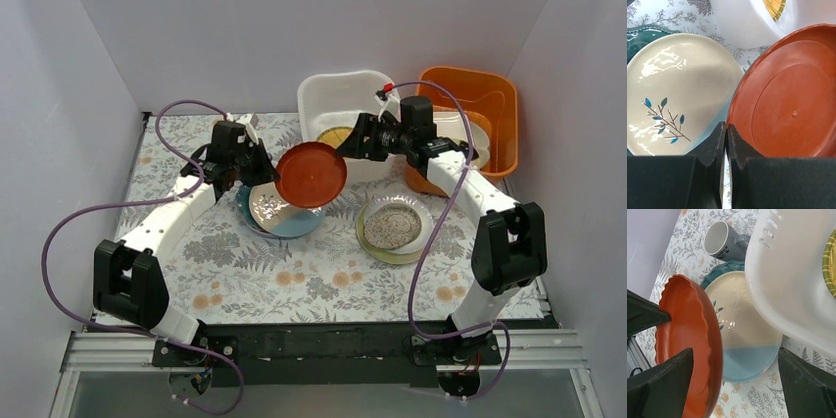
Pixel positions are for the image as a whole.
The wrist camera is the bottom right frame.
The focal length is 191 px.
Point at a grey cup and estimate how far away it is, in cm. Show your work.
Pixel: (721, 238)
Edges: (720, 259), (732, 227)
Apparent size = √((732 - 720)² + (259 - 227)²) = 34 px
Real size ≈ 6.3 cm
Depth = focal length · real size / apparent size = 191 · 6.3 / 34 = 35.4 cm
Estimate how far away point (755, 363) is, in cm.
33.0
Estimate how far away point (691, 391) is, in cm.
21.4
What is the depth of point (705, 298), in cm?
17.1
